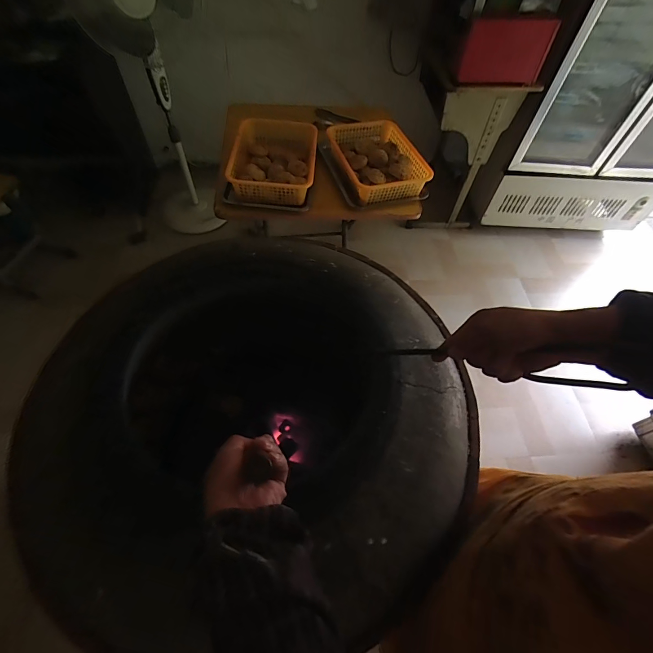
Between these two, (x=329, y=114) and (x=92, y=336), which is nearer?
(x=92, y=336)

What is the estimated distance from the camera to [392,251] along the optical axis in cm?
216.2

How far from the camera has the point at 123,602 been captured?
424mm

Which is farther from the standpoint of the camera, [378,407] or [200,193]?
[200,193]

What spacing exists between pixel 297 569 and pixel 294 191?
1.050 meters

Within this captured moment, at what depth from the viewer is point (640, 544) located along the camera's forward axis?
0.595ft

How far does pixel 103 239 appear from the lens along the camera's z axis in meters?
2.064

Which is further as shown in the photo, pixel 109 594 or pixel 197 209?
pixel 197 209

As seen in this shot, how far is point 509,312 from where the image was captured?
392mm

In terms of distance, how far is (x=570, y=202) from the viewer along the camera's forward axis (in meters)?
2.116

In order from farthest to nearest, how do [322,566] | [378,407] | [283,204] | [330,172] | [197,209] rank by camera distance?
[197,209] → [330,172] → [283,204] → [378,407] → [322,566]

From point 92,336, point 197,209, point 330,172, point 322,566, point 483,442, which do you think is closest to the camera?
point 322,566

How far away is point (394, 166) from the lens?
121.5 centimetres

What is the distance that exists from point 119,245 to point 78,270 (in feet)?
0.847

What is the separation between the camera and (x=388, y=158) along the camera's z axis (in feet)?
4.261

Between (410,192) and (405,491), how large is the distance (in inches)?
39.56

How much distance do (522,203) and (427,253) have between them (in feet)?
2.005

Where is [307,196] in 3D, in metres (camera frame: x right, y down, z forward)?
(-0.064, -0.448, 1.225)

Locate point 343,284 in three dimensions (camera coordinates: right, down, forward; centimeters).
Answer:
(3.2, -7.9, 67.6)

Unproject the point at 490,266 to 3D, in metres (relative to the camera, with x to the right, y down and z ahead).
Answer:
(1.009, -0.368, 2.184)

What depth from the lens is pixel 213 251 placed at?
2.436 feet

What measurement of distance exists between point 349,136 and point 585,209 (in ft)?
5.558

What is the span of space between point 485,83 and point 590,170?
0.818 m
